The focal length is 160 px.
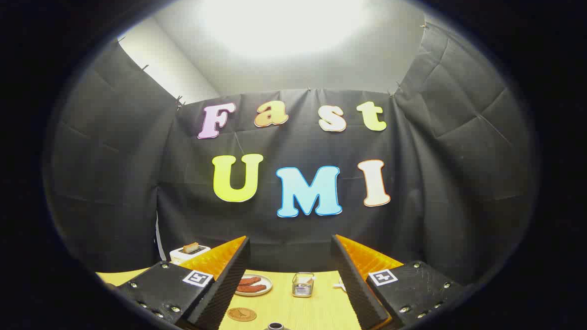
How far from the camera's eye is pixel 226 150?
994mm

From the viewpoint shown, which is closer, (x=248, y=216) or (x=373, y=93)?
(x=248, y=216)

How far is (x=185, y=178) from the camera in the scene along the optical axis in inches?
37.12

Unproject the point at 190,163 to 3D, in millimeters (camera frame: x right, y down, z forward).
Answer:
(-721, -22, 986)

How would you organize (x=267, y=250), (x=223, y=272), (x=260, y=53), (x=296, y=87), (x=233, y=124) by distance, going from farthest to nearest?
(x=296, y=87) → (x=260, y=53) → (x=233, y=124) → (x=267, y=250) → (x=223, y=272)

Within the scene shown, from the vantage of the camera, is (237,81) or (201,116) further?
(237,81)

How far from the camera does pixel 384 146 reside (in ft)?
2.956

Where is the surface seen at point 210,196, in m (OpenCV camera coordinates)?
(-0.498, 0.212, 0.880)

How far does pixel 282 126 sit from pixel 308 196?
52.4 cm

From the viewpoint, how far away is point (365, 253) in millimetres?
102

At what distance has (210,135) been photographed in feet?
3.507

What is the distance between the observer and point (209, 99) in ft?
4.079

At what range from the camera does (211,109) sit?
1195mm

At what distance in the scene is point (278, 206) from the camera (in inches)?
32.37

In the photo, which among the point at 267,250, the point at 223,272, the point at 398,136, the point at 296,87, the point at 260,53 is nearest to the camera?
the point at 223,272

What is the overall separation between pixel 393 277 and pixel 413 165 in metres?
0.969

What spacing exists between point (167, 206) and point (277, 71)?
2881 mm

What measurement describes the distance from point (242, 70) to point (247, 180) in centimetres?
285.9

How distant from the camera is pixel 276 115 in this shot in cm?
107.3

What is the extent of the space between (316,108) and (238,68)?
2.552 metres

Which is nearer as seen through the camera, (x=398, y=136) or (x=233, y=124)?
(x=398, y=136)

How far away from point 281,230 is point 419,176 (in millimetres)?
845

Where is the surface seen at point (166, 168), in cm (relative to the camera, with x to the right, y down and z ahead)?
(-98.7, 1.0, 99.3)
